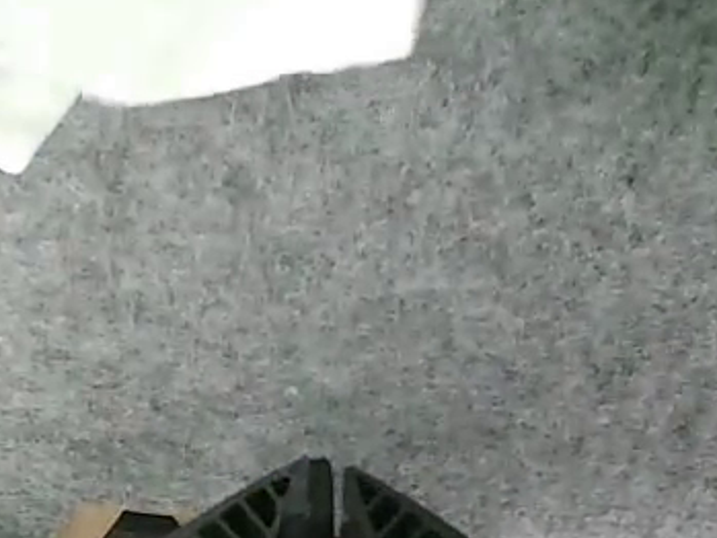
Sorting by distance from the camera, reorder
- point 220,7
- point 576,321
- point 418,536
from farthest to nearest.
point 576,321 → point 220,7 → point 418,536

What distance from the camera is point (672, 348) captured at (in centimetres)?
19.6

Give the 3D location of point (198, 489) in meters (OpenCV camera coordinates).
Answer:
(-0.040, 0.055, 0.229)

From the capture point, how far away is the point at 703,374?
0.199 metres

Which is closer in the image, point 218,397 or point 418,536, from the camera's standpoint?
point 418,536

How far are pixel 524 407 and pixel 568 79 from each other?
2.97 inches

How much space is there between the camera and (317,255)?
0.636 feet

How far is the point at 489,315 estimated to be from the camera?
19.7 cm

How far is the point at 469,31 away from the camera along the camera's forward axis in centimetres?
16.9

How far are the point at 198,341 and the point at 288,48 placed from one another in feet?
0.229

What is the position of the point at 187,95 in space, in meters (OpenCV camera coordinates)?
(-0.032, -0.033, 0.180)

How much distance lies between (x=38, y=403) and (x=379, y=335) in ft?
0.277

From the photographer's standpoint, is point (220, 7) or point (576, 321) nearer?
point (220, 7)

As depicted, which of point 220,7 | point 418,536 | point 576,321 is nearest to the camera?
point 418,536

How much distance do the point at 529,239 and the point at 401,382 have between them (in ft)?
0.148

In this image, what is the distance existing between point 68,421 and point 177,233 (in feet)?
0.201

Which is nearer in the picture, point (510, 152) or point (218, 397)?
point (510, 152)

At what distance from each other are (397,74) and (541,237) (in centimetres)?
4.4

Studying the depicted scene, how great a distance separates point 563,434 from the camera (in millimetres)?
210

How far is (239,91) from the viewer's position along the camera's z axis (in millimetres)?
179

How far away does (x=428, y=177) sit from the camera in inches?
7.21

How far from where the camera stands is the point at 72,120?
0.608 feet

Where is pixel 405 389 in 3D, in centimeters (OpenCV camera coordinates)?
(1.1, 2.7, 20.8)
